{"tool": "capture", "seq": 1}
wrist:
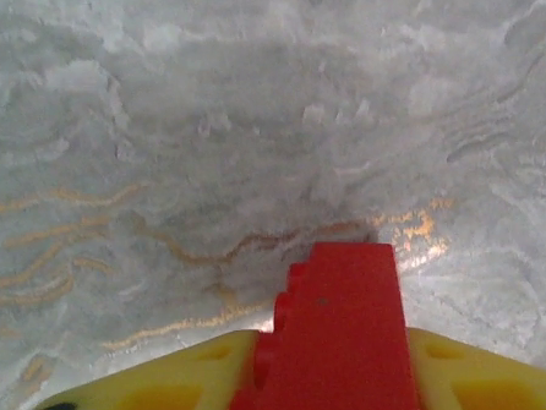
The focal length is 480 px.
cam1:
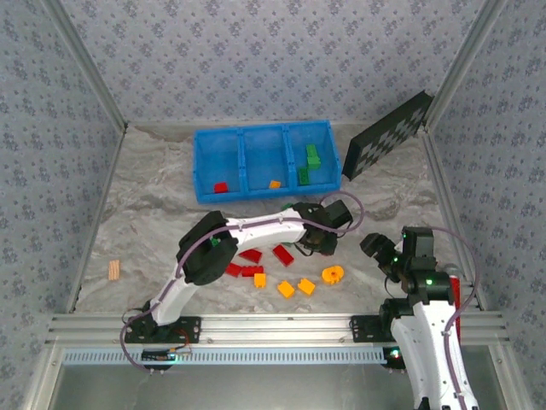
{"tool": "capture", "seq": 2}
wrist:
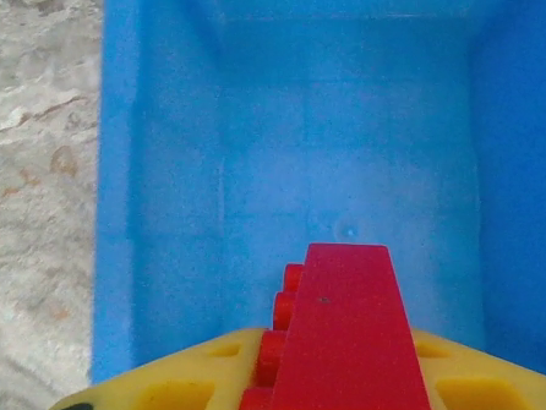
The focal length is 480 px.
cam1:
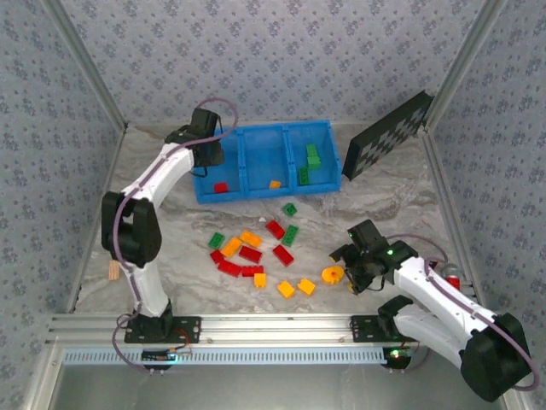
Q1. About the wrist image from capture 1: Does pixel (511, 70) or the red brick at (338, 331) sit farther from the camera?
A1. Pixel (511, 70)

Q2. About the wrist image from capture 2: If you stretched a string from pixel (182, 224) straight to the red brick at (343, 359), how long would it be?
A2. 0.120 m

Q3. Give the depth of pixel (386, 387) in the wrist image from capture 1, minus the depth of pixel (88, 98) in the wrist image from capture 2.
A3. -0.189 m

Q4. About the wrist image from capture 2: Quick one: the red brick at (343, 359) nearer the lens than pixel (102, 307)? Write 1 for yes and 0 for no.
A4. 1

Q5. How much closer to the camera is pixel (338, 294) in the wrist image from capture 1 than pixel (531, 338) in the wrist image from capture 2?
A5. 0.090 m

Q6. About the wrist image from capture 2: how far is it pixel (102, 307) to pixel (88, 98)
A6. 0.155 m

